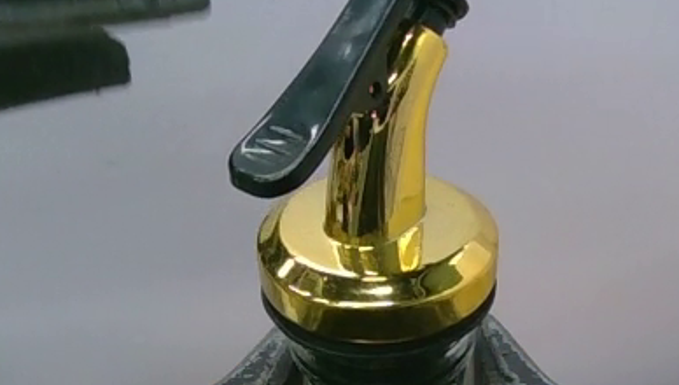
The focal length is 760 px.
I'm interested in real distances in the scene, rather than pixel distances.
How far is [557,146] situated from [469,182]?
0.061 meters

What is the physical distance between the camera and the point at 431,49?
95mm

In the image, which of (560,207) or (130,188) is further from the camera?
(560,207)

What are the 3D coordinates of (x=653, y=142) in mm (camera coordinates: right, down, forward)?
(210, -33, 488)

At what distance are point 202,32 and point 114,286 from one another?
0.563 feet

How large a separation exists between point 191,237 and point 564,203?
244mm

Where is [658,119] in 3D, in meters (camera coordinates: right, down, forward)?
(0.210, -0.048, 0.480)

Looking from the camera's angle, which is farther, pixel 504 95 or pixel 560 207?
pixel 560 207

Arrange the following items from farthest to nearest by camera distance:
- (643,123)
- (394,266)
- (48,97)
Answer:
(643,123) → (48,97) → (394,266)

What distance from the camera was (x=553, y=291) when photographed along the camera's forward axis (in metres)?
0.530

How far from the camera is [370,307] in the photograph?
0.323 ft

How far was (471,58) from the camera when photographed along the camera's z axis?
449 mm

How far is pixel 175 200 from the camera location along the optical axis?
46.7 cm

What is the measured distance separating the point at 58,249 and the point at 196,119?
11.9 cm

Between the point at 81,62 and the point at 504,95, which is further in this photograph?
the point at 504,95

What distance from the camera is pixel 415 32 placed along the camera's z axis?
9.5 cm

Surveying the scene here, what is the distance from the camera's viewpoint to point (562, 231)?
20.05 inches

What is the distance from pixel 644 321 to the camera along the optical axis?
21.75 inches

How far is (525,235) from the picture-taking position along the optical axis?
507 millimetres

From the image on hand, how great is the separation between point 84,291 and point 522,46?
0.309 m

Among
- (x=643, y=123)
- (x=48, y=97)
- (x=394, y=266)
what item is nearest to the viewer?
(x=394, y=266)

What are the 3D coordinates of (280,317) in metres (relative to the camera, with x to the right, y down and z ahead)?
(-0.008, 0.018, 0.106)

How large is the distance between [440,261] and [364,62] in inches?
1.17
